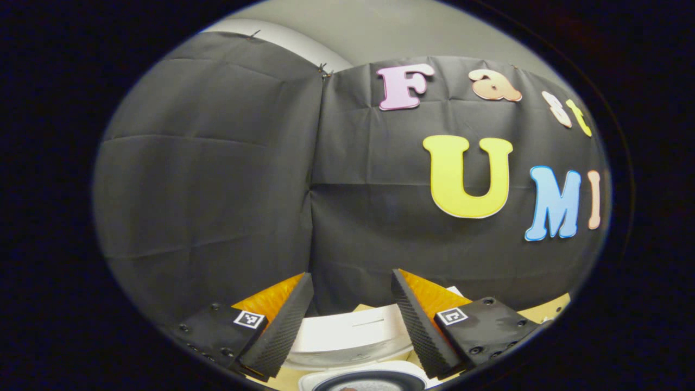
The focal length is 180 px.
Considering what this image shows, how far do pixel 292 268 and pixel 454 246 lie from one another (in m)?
0.74

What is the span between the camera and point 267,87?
0.59 m

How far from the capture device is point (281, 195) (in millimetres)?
738

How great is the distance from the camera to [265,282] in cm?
63.4

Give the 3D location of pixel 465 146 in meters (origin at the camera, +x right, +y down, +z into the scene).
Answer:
(0.433, -0.218, 0.509)

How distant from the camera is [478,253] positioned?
0.47 meters

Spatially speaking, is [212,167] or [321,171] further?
[321,171]

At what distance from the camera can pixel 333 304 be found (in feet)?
2.67

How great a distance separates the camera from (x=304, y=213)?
85.8 cm

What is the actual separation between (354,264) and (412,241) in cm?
29.3

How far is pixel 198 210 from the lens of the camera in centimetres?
42.4

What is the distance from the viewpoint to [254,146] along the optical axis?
0.60m

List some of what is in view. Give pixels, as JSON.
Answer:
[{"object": "white rice cooker", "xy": [353, 336]}]

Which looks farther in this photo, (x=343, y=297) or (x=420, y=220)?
(x=343, y=297)

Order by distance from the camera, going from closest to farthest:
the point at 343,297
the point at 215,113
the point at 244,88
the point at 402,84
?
the point at 215,113, the point at 244,88, the point at 402,84, the point at 343,297

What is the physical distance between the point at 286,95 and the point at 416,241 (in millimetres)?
972

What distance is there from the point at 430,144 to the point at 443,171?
13.0 cm

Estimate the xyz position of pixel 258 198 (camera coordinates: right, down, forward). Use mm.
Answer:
(-366, 1, 639)
